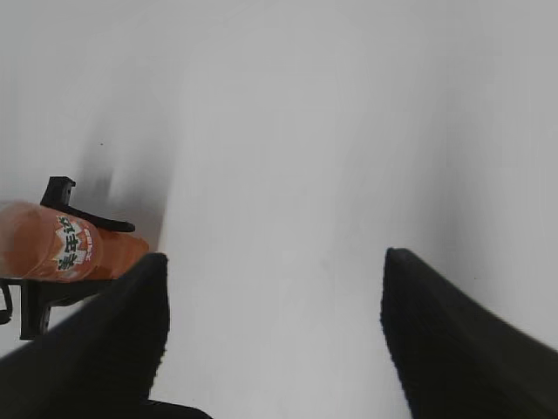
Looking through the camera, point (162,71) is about 55.9 centimeters away.
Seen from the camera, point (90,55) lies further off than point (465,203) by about 14.1 centimeters.
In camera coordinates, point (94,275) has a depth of 40.3 centimeters.
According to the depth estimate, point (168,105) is 54.4 centimeters from the camera.
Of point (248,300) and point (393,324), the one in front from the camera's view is point (393,324).
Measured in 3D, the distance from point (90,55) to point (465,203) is 51.2 centimeters.
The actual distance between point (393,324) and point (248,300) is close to 37.0 centimeters.
